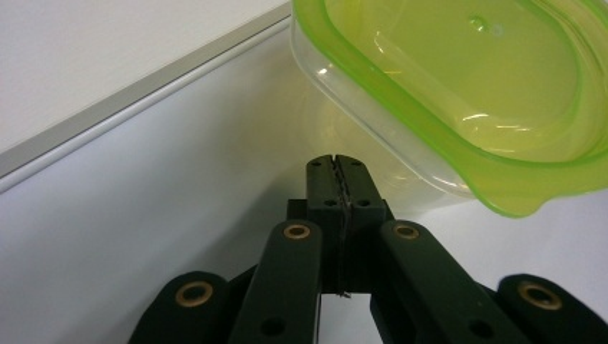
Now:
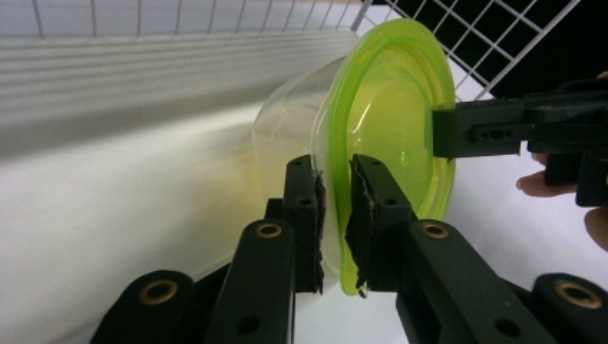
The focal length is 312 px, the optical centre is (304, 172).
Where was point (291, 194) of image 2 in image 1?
on the gripper
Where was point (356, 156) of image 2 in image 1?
moved
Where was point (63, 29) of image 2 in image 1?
out of view
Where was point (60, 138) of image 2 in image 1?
out of view
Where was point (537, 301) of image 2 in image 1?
on the gripper
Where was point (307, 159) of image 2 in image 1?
moved
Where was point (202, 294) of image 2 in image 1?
on the gripper
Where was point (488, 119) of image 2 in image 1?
moved
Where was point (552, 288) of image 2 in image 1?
on the gripper
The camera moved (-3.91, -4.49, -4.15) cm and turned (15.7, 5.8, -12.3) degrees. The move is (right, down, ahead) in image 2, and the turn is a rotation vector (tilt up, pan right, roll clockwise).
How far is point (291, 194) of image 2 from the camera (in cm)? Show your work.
In image 1: it moves with the camera, so can't triangulate
Depth by eye ≈ 8.3 cm
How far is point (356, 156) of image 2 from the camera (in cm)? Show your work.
In image 1: it moved, so can't triangulate
Depth by eye ≈ 10.9 cm
